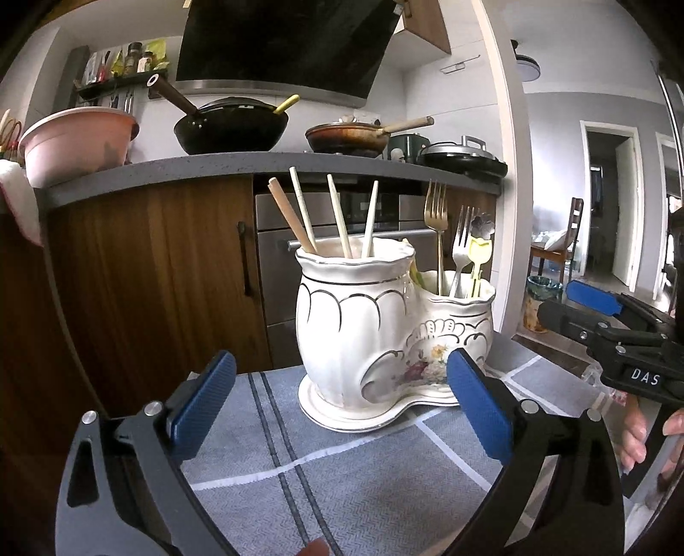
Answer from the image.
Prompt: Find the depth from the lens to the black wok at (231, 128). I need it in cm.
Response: Approximately 56.3 centimeters.

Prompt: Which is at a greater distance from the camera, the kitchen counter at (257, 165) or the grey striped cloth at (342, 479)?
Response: The kitchen counter.

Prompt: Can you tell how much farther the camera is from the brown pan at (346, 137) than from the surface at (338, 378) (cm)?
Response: Approximately 61.5 centimeters.

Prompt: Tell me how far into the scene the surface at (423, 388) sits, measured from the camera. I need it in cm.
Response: Approximately 20.5 centimeters.

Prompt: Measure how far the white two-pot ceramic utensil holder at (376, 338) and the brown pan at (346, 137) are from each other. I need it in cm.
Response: Approximately 80.9 centimeters.

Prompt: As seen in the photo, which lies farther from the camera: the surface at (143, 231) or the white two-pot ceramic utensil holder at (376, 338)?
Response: The surface at (143, 231).

